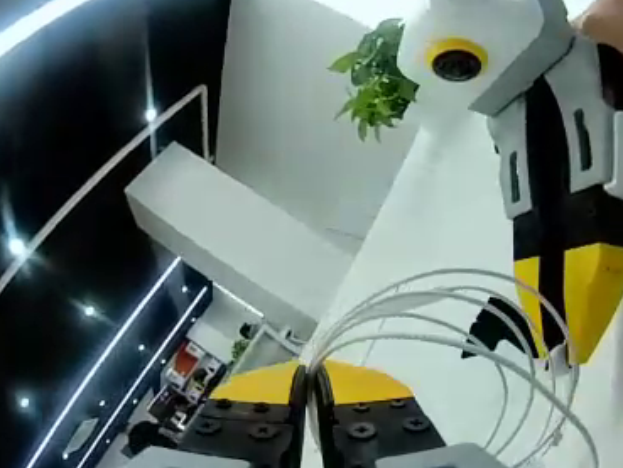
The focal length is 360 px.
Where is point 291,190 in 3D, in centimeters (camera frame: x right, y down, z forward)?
(-21.9, -47.4, 385.2)

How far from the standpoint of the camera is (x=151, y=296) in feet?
15.022

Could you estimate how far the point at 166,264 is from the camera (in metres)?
4.679

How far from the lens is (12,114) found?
5.199 ft

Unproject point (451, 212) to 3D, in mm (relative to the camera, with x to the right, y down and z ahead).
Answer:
(212, -30, 511)

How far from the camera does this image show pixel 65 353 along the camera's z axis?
3418mm

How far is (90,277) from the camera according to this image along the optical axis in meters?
3.355

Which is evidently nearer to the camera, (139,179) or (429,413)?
(429,413)

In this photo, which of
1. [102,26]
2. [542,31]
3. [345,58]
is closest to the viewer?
[542,31]

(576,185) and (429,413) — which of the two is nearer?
(576,185)

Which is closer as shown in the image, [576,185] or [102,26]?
[576,185]

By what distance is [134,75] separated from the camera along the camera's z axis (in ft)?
7.811

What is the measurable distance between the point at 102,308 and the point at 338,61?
13.665 feet

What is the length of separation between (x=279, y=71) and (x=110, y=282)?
305.4 cm

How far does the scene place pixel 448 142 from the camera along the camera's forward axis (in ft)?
2.560

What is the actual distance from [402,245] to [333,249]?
2505 millimetres

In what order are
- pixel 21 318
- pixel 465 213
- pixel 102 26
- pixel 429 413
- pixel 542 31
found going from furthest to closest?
pixel 21 318 > pixel 102 26 > pixel 465 213 > pixel 429 413 > pixel 542 31

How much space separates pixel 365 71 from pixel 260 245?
7.616 feet

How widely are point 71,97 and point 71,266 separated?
1.784m

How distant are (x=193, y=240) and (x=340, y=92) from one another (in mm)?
1721

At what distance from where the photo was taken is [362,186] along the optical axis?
328.6cm

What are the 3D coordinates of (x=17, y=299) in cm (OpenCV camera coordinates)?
(-268.3, 69.4, 242.1)

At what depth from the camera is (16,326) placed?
98.51 inches
